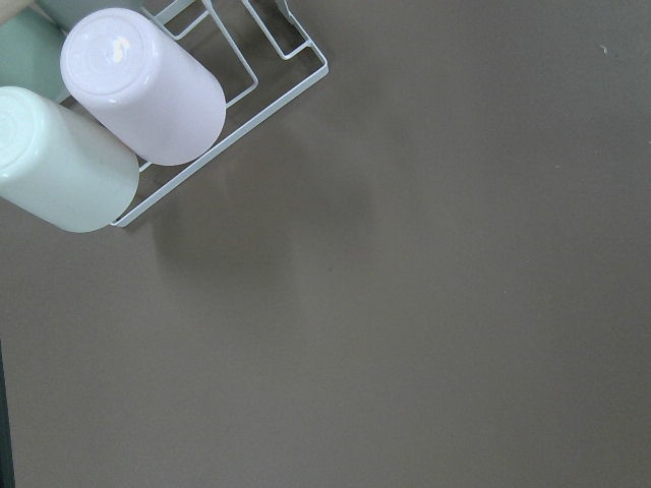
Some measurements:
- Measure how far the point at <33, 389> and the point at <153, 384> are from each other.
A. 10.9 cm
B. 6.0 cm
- A.
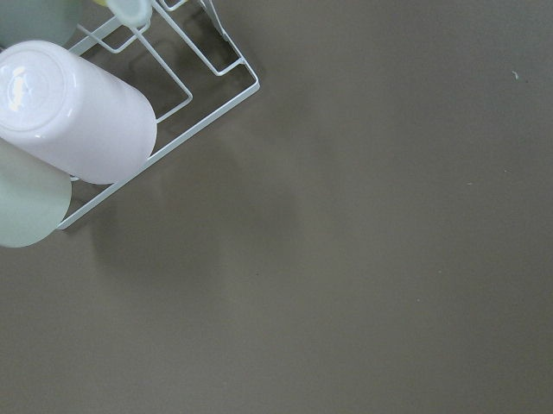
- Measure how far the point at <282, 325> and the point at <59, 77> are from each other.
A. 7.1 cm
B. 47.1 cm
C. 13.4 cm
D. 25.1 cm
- D.
